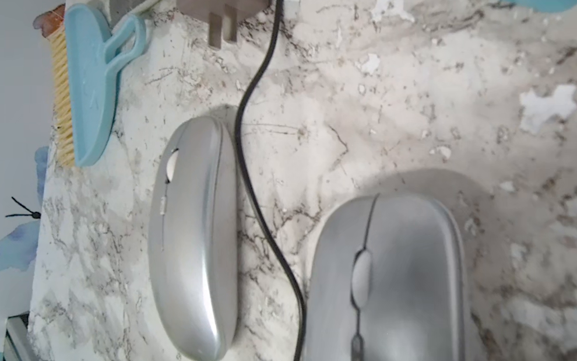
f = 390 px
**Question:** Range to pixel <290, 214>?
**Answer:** It's roughly 17.6 cm from the lens.

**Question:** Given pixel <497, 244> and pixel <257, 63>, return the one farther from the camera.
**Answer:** Pixel <257, 63>.

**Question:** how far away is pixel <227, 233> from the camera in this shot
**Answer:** About 19.6 cm.

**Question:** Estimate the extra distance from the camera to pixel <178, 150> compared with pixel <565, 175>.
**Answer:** 12.2 cm.

